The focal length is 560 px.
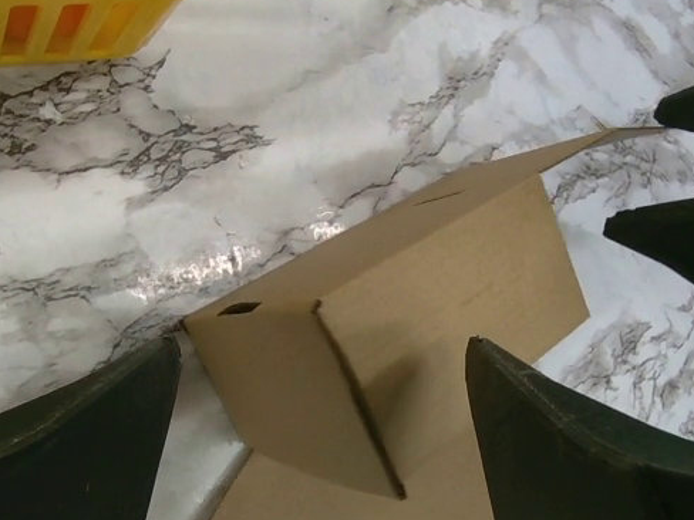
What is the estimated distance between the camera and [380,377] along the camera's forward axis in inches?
5.97

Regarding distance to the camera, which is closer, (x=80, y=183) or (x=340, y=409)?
(x=340, y=409)

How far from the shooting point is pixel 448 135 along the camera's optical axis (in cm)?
32.4

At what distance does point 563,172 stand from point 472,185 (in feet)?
0.56

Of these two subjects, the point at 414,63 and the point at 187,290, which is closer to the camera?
the point at 187,290

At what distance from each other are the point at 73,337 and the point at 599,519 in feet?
0.63

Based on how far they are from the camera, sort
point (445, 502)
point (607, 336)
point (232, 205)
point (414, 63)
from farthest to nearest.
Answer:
point (607, 336), point (414, 63), point (445, 502), point (232, 205)

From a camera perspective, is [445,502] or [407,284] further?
[445,502]

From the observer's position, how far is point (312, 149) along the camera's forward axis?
27.5cm

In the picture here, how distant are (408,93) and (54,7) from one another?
0.19m

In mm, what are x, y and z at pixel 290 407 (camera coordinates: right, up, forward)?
(-18, -48, 179)

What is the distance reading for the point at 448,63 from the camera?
0.33 meters

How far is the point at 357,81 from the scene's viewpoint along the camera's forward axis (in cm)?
29.6

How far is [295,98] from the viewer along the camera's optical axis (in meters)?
0.27

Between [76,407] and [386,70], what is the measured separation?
0.26 meters

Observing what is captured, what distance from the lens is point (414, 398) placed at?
157mm

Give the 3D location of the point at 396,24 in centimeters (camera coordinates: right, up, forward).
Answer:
(2.7, 13.2, 31.6)

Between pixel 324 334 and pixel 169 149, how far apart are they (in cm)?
13.4

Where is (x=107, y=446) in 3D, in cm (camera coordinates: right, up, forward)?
(-4.6, -3.6, 10.5)

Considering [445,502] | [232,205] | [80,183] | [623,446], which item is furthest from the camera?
[445,502]

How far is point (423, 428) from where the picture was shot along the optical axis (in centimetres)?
15.8

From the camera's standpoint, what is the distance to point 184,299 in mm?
231

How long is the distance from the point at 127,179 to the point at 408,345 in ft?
0.46
